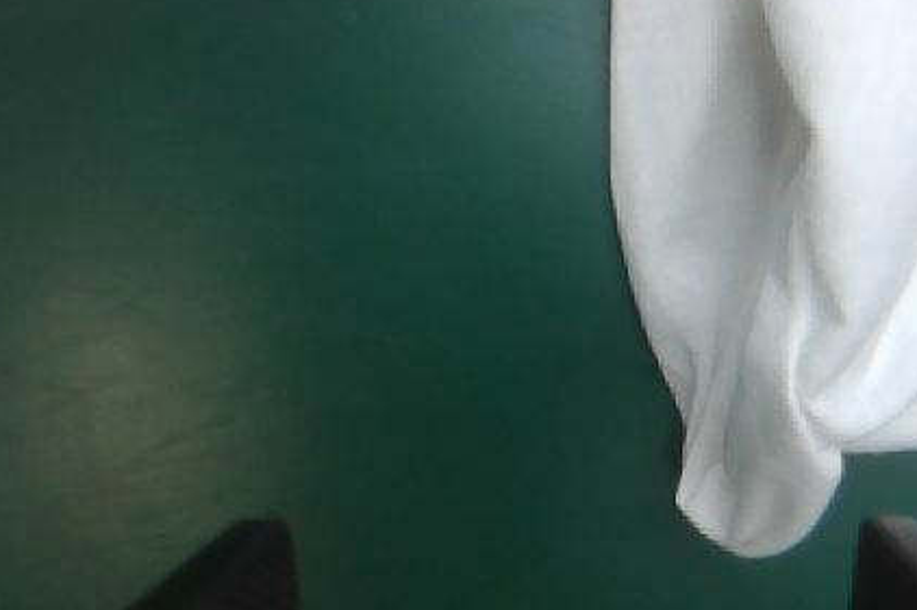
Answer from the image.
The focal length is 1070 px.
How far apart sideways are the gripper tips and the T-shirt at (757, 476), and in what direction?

The lateral shift required before the jaws line up with the T-shirt at (757, 476) is 3 cm to the right.

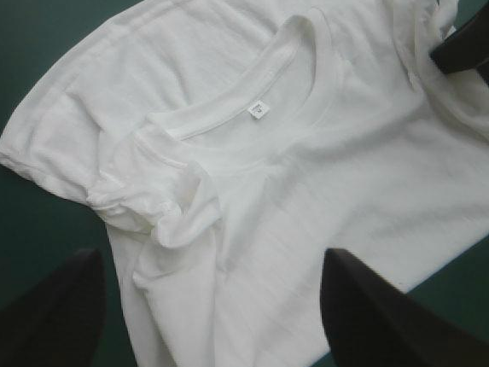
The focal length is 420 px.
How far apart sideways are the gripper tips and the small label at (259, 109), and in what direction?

The lateral shift required before the jaws line up with the small label at (259, 109) is 4 cm to the right.

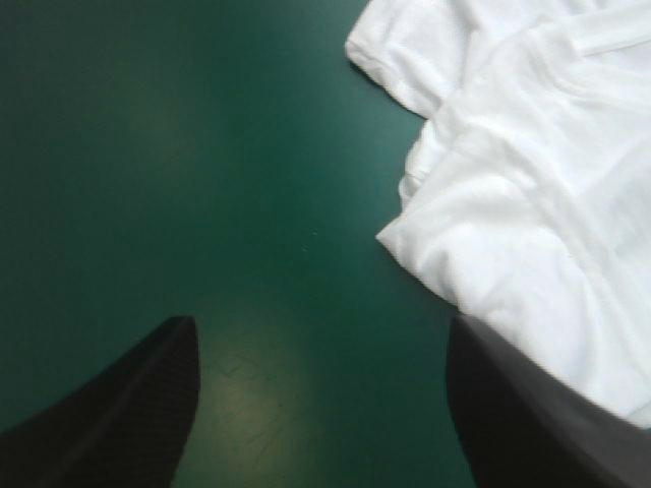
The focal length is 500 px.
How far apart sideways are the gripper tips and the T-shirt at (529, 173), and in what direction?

The lateral shift required before the jaws line up with the T-shirt at (529, 173) is 12 cm to the right.

